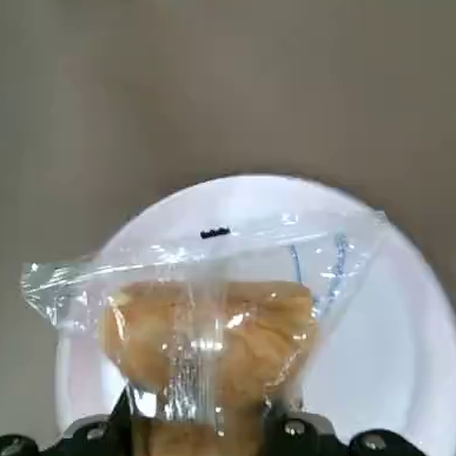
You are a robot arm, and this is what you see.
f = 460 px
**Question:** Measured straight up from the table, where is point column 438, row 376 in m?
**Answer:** It's 0.015 metres up.

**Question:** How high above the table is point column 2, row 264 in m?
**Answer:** It's 0.000 metres up.

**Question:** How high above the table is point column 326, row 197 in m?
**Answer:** It's 0.018 metres up.

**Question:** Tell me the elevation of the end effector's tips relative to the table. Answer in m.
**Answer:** I'd estimate 0.074 metres.

